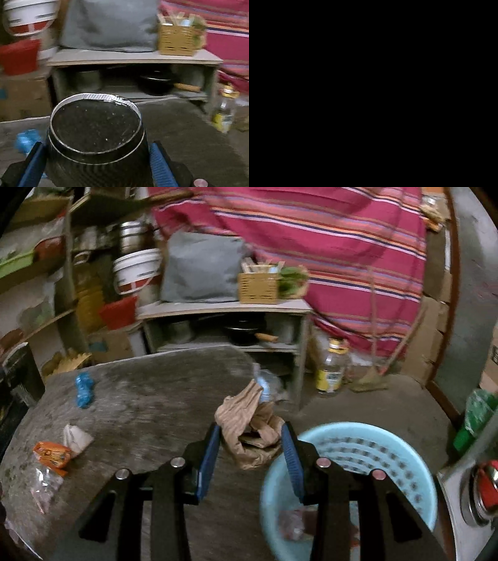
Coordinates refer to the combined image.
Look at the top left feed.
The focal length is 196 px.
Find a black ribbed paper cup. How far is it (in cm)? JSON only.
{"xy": [97, 148], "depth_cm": 10.1}
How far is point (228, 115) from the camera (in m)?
1.017
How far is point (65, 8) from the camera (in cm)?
104.7
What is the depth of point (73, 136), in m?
0.108
